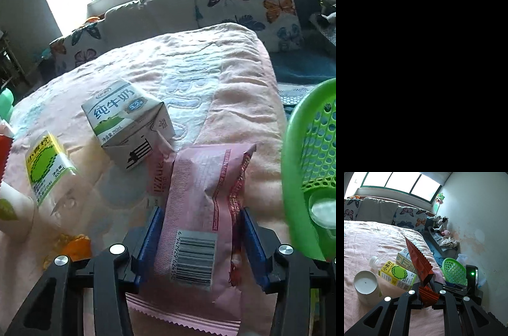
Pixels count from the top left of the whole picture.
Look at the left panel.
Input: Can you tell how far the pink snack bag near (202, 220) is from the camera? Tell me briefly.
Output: Roughly 10.1 centimeters from the viewpoint.
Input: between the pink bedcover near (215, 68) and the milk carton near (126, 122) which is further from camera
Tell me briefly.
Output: The pink bedcover is the farther one.
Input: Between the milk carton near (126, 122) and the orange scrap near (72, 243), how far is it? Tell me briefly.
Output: About 10.7 centimeters apart.
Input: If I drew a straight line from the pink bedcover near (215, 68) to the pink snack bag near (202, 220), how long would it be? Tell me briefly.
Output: ~22.6 centimeters
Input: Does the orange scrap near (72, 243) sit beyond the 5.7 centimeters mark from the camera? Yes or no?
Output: Yes.
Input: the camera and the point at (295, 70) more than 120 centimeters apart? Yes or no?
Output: No.
